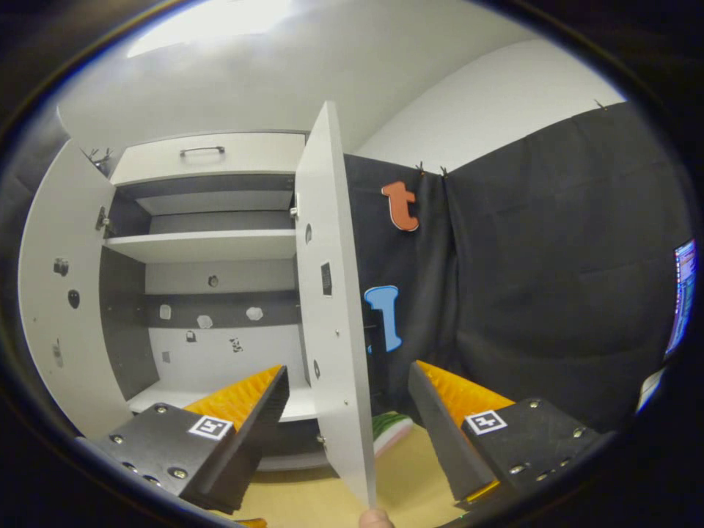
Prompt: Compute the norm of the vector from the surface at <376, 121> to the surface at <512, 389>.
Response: 268.8 cm

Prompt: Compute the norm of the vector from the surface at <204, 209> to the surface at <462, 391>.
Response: 77.5 cm

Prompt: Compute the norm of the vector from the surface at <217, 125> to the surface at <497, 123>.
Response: 233.3 cm

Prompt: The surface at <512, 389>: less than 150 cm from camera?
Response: yes

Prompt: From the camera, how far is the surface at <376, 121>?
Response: 203.0 cm

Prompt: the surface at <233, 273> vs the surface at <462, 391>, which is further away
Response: the surface at <233, 273>

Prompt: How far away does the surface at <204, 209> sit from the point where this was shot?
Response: 61.0 cm

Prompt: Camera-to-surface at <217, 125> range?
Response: 162.6 cm

